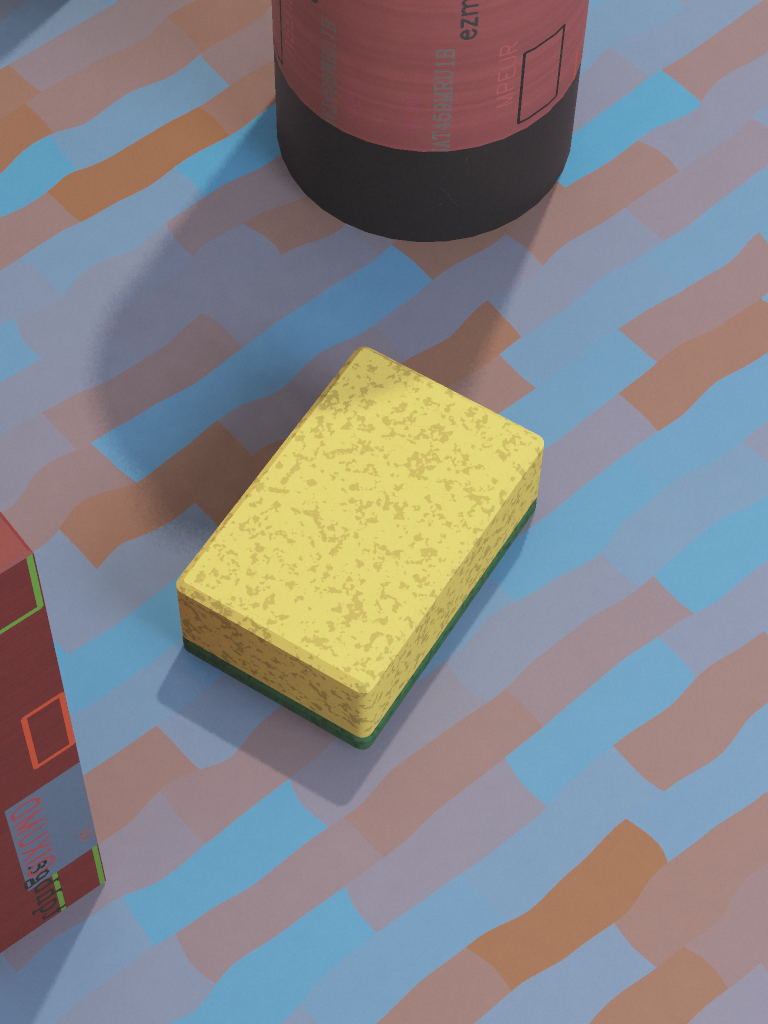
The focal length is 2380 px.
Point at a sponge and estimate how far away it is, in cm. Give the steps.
Pixel: (360, 546)
Edge pixels: (255, 690), (460, 395)
Apparent size = √((460 - 255)² + (690 - 395)²) = 359 px
Physical size ≈ 9.2 cm
Depth = focal length × physical size / apparent size = 2380 × 9.2 / 359 = 61.0 cm
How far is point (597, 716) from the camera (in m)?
0.606
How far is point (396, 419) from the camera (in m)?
0.611
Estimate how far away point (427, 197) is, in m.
0.667
